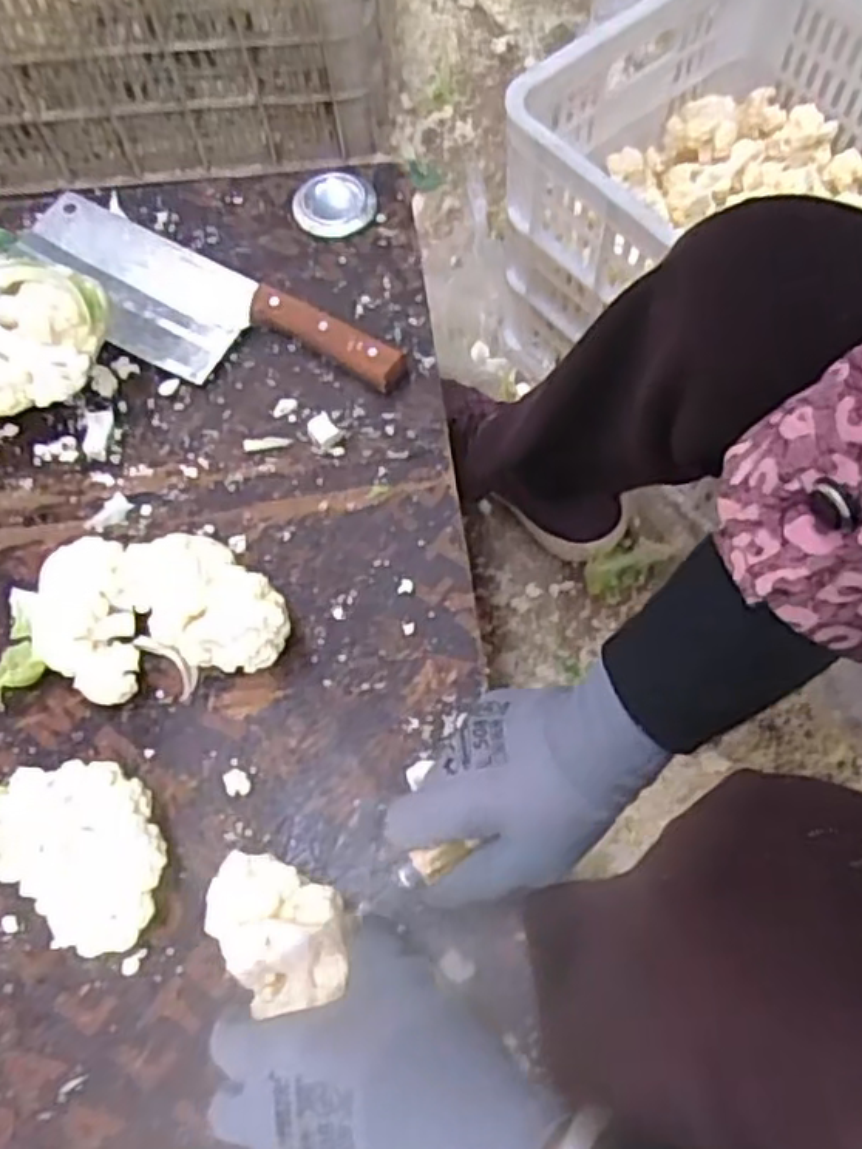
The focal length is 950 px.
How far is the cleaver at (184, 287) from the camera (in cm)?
68.4
